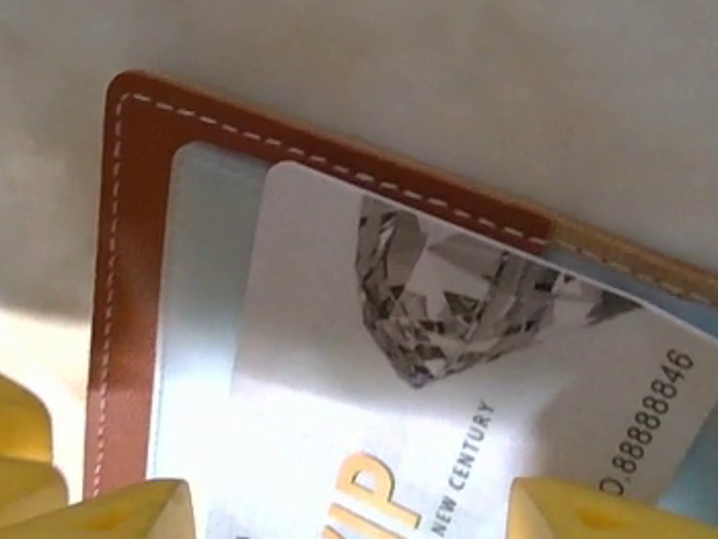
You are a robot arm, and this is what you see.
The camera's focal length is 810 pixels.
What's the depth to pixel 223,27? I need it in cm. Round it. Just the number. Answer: 10
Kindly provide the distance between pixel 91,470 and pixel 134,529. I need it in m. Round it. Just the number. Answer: 0.07
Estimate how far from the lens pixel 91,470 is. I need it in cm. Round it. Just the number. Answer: 14
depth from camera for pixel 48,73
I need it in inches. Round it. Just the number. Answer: 4
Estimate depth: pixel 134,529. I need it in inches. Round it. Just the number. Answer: 3
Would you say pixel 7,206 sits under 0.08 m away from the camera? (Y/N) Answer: N
